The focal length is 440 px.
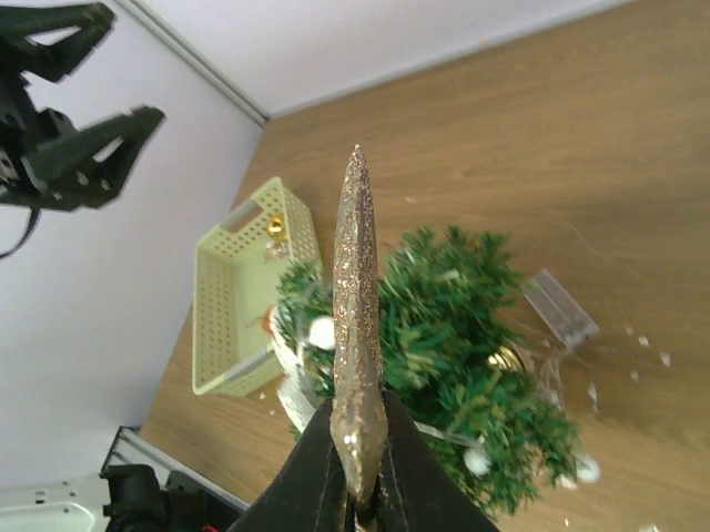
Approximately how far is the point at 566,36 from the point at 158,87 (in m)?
0.727

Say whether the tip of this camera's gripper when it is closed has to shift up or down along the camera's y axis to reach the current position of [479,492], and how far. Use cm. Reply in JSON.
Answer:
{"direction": "down", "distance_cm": 9.8}

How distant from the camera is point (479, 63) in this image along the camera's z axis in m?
0.642

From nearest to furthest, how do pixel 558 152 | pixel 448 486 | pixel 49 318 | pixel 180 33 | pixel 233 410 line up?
pixel 448 486 → pixel 558 152 → pixel 233 410 → pixel 49 318 → pixel 180 33

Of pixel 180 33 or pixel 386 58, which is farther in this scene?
pixel 180 33

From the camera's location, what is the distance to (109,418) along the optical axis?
793 mm

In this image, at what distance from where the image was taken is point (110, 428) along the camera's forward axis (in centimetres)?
79.6

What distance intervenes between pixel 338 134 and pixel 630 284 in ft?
1.796

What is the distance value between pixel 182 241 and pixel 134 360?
25.2 cm

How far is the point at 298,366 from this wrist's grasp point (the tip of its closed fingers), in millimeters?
139

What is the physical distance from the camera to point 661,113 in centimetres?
44.6

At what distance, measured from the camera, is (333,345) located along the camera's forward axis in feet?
0.681

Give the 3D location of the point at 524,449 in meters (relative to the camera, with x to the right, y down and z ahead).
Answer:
(0.094, 0.102, 0.241)

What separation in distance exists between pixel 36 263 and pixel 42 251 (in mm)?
22

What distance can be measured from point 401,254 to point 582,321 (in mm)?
248

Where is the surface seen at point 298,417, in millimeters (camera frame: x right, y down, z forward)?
(-30, 79, 228)

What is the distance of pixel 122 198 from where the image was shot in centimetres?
80.1

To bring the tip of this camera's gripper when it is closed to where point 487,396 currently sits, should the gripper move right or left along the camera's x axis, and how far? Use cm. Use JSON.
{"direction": "right", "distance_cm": 6.4}

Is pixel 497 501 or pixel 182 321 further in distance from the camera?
pixel 182 321

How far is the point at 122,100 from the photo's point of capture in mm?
798

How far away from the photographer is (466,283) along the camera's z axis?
0.767 ft

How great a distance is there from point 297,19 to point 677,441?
2.548ft

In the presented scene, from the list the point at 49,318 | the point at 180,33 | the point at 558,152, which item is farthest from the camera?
the point at 180,33

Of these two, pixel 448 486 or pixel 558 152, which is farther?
pixel 558 152

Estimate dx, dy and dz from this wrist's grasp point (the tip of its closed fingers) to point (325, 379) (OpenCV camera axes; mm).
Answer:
(-16, 24, 124)

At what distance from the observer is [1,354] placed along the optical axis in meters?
0.668

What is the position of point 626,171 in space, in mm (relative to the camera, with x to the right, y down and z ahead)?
(277, -99, 442)
